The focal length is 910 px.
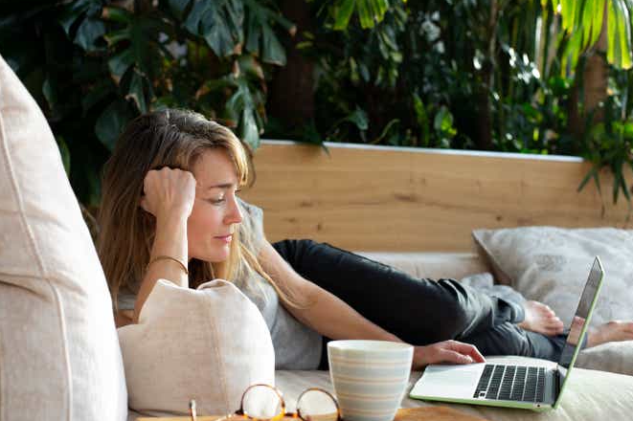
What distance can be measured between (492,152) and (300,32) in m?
0.84

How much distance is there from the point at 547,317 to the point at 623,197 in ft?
4.25

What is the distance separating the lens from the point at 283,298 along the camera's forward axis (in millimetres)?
1906

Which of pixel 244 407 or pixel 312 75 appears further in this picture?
pixel 312 75

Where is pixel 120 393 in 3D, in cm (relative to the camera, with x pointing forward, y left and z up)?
(112, 24, -23)

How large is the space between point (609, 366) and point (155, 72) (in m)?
1.44

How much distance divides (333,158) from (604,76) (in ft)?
4.22

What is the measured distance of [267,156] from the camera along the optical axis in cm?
302

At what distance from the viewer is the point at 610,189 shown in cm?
351

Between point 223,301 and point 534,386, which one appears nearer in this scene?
point 223,301

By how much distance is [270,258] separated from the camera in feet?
6.36

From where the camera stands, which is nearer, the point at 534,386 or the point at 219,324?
the point at 219,324

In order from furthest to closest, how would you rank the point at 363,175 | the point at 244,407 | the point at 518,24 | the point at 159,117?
the point at 518,24 > the point at 363,175 > the point at 159,117 > the point at 244,407

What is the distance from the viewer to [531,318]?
2.36 metres

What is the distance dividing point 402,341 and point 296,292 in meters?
0.25

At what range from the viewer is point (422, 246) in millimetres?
3227

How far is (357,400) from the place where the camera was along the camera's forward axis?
964 millimetres

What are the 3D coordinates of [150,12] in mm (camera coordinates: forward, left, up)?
(2699, 490, 584)

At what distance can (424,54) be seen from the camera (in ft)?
12.6

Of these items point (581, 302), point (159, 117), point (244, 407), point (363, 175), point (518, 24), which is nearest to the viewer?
point (244, 407)

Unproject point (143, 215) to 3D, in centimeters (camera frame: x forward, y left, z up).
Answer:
(176, 33, -1)

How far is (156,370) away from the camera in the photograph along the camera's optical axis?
1.19 m

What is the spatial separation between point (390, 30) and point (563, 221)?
984mm
